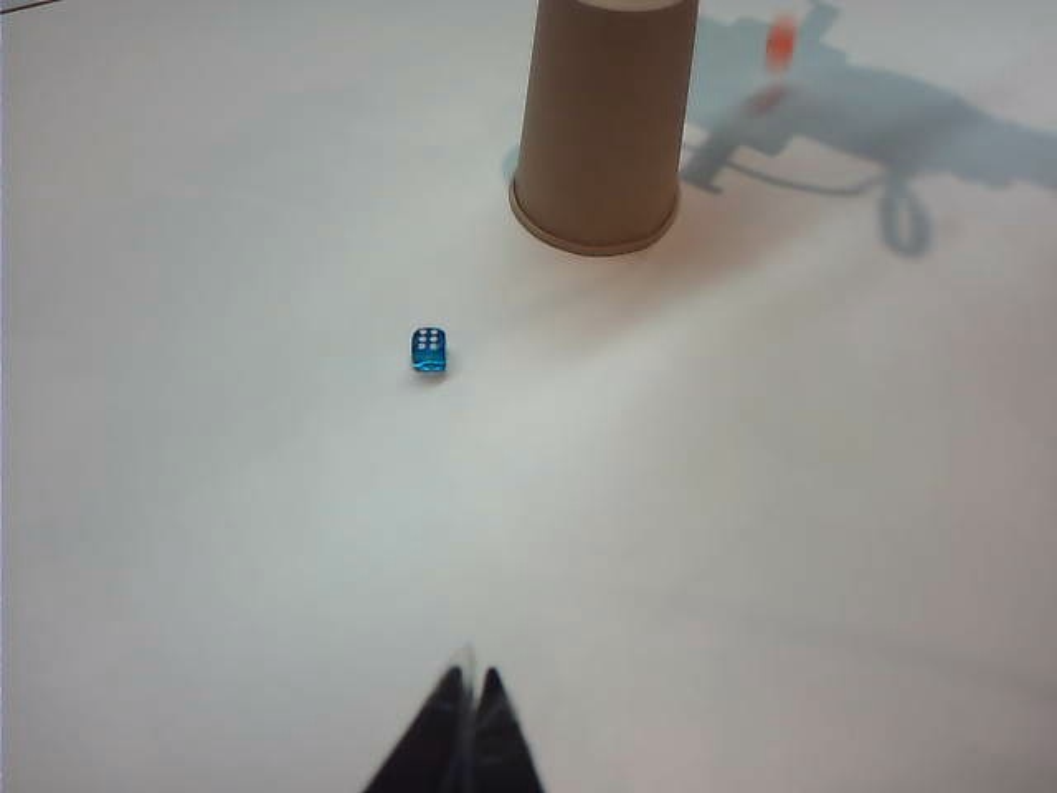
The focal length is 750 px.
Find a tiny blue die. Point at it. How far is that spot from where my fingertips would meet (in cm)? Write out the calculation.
Where the fingertips would meet: at (469, 699), depth ≈ 9.5 cm
Tiny blue die: at (426, 342), depth ≈ 26.1 cm
Forward = object depth - fingertip depth = 26.1 - 9.5 = 16.6 cm
Right of the fingertips ≈ -3.1 cm
Down from the fingertips ≈ -5.7 cm
Straight-line distance = sqrt(forward^2 + right^2 + down^2) = sqrt(16.6^2 + (-3.1)^2 + (-5.7)^2) = 17.8 cm
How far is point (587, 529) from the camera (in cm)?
23.6
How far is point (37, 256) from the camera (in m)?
0.291
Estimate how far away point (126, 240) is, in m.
0.298
